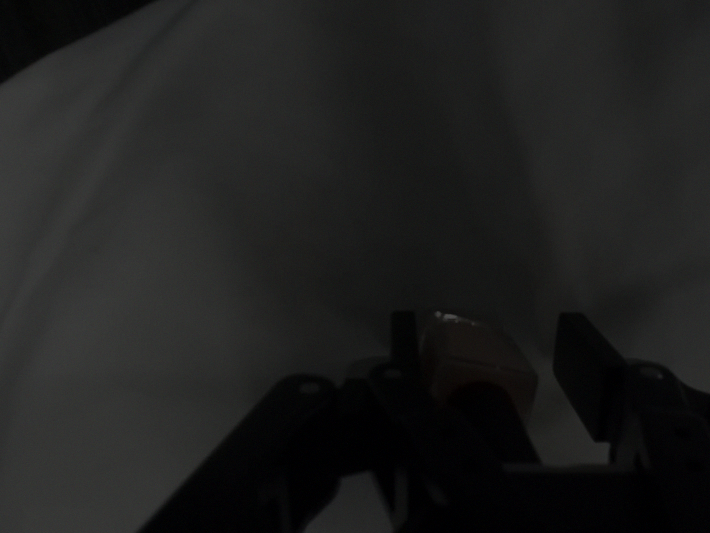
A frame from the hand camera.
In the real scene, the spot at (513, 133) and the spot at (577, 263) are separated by 0.047 metres, point to point.
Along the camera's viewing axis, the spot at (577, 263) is 0.173 metres out.
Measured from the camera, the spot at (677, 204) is 0.168 metres away.
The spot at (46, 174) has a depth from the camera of 0.171 metres.
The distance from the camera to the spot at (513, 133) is 0.166 metres.
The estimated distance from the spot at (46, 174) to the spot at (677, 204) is 0.197 metres.
